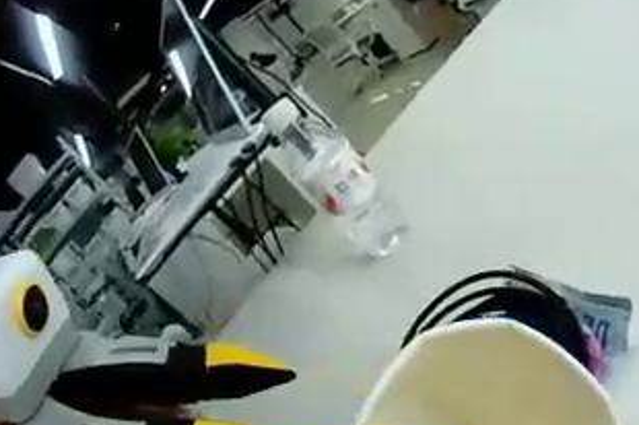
Quick one: depth of the bottle (mm)? No need to be exact. Digits only.
374

Compute the real length of the bottle. I need it in mm. No need to be exact. Digits only.
170

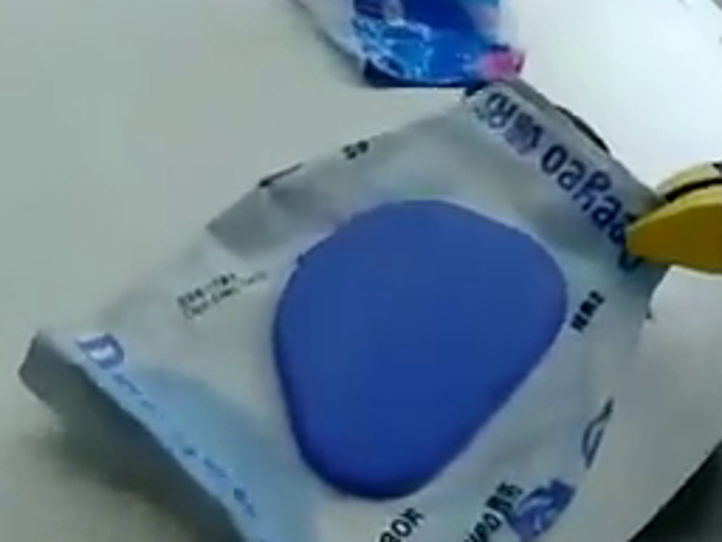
Quick one: depth of the wipe packet near (365, 376) (mm)? No need to be exact. Digits only.
153

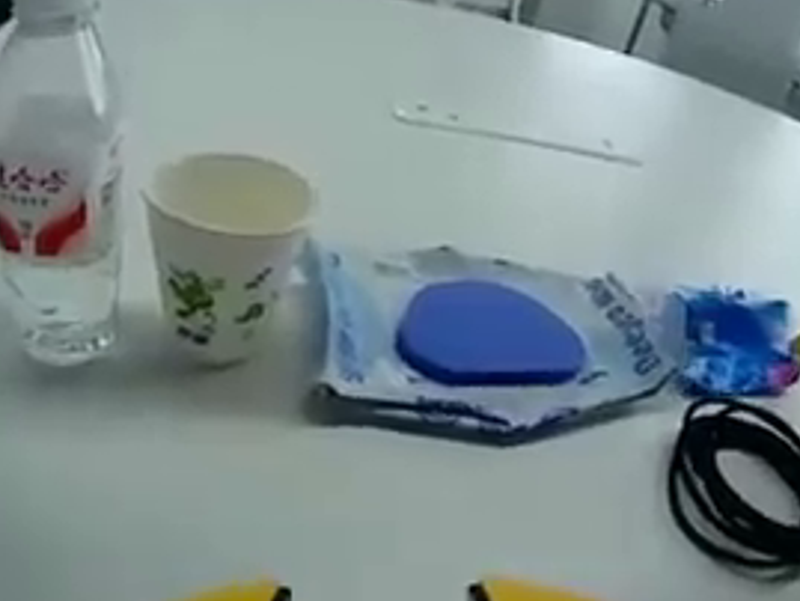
Quick one: depth of the paper cup (mm)? No need to be exact. Digits only.
244

